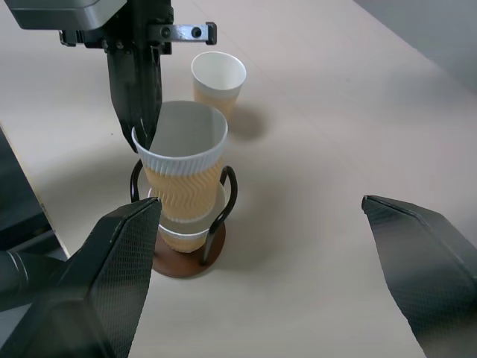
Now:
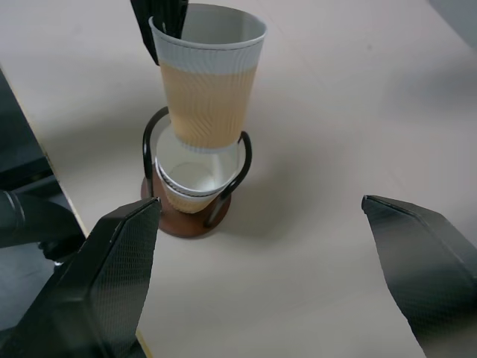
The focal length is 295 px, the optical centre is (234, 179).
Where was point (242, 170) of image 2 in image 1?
[229, 202]
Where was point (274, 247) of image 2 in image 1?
[272, 281]
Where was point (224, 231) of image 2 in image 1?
[220, 268]
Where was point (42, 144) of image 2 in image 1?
[39, 195]
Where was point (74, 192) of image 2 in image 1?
[69, 238]
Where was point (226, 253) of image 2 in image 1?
[224, 290]
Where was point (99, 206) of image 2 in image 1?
hidden
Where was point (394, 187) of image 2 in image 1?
hidden
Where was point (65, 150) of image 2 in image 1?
[60, 199]
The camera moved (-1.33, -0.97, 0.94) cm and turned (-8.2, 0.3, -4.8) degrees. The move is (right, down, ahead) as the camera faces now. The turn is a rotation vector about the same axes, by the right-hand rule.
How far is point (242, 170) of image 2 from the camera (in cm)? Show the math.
Same point in image 1: (229, 202)
Lens distortion: small
Without the rotation = (229, 202) rotated by (8.2, -0.3, 4.8) degrees = (227, 159)
Parallax in x = 227 - 242 = -15 px
Pixels from centre = 227 - 234 = -7 px
Depth = (focal length * move right - pixels from centre * move ahead) / parallax = (295 * (-1.33) - (-7) * 0.94) / (-15) = (-392.35 - (-6.58)) / (-15) = -385.77 / (-15) = 25.7 cm
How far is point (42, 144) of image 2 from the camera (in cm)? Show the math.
Same point in image 1: (39, 195)
Lens distortion: small
Without the rotation = (39, 195) rotated by (8.2, -0.3, 4.8) degrees = (37, 136)
Parallax in y = 136 - 144 = -8 px, too small to triangulate
Estimated depth ~ 34.3 cm
